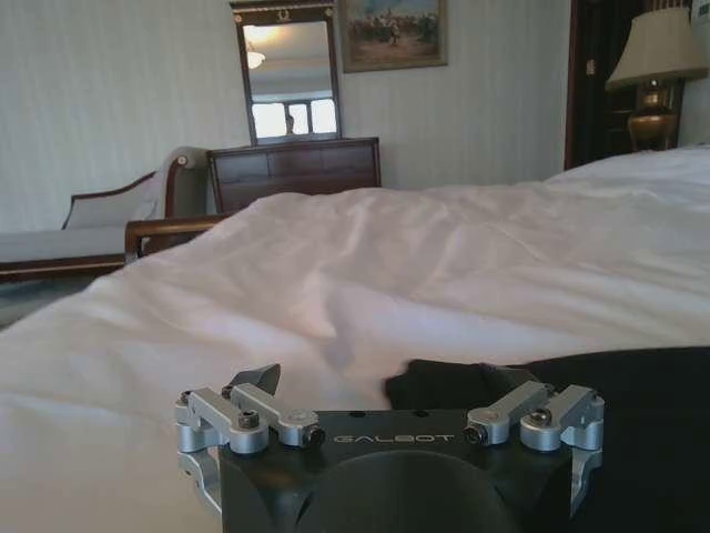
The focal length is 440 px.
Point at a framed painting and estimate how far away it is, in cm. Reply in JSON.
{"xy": [388, 33], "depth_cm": 325.5}
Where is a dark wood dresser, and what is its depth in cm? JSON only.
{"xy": [318, 167], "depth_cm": 299.7}
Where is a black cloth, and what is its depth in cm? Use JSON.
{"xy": [639, 455], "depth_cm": 18.8}
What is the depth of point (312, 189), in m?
3.022
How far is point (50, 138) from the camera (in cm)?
326.9
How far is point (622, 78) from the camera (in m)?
2.201
